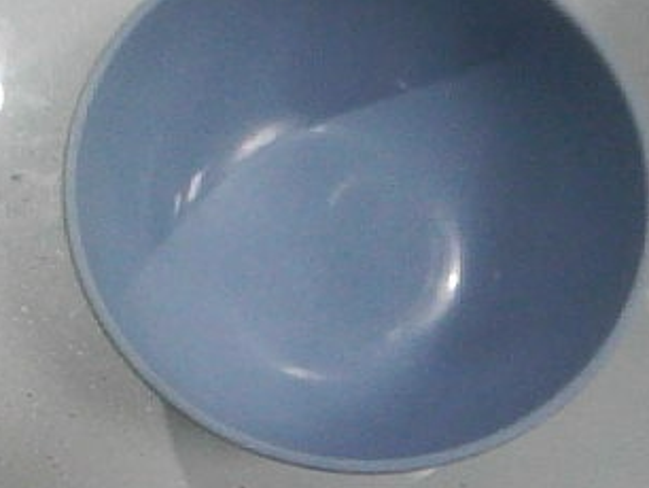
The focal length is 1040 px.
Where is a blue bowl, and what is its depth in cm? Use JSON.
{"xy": [357, 181], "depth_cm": 29.8}
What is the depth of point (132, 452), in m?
0.280
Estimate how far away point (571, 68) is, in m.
0.253
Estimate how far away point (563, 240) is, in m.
0.256
